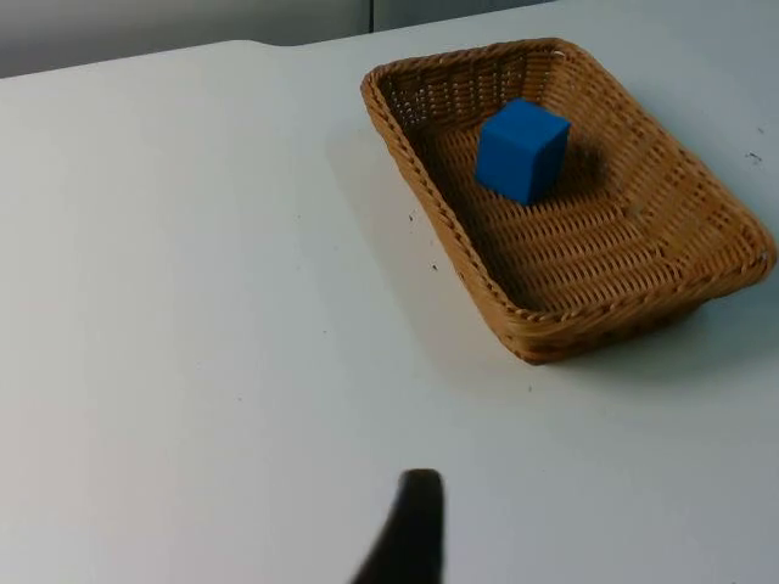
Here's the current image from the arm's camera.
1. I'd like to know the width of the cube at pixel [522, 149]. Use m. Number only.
0.073
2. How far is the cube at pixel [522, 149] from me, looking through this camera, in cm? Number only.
54.2
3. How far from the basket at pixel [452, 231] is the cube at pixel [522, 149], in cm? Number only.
10.7
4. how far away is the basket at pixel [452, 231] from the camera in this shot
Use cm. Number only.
48.0
